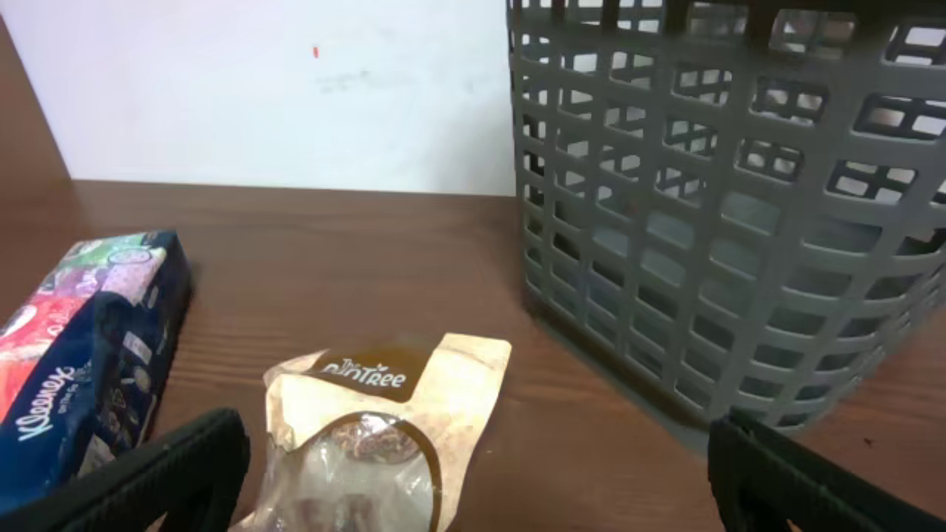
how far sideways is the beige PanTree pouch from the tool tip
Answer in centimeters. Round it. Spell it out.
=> left by five centimetres
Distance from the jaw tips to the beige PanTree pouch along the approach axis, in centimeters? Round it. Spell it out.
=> thirteen centimetres
